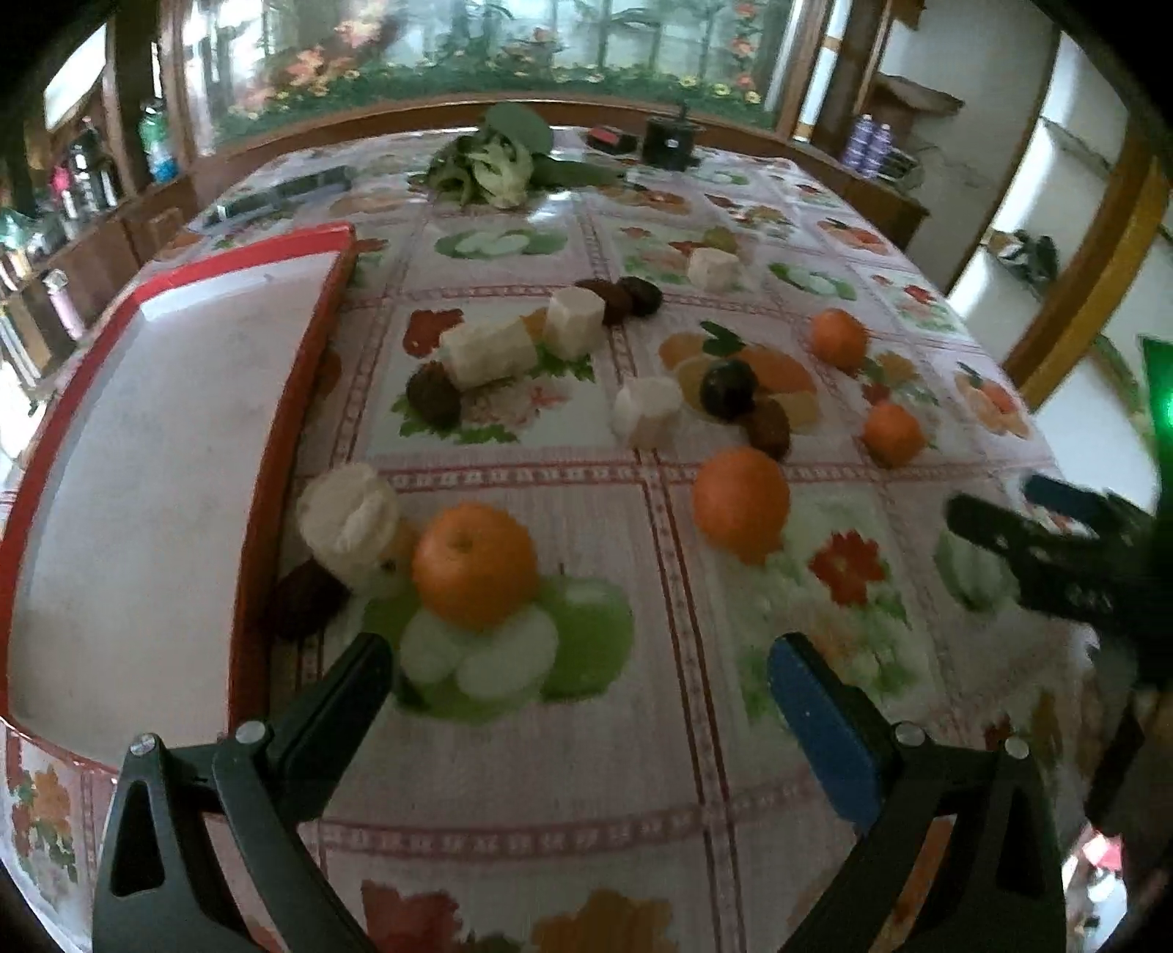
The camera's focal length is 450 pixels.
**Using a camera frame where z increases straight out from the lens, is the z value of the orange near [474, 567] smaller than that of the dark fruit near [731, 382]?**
yes

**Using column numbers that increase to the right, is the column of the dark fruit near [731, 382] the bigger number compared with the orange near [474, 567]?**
yes

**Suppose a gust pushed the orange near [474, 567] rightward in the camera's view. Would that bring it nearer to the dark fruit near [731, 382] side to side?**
yes

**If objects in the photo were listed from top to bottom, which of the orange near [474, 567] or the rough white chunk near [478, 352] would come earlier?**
the rough white chunk

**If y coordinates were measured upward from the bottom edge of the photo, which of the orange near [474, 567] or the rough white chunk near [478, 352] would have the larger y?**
the rough white chunk

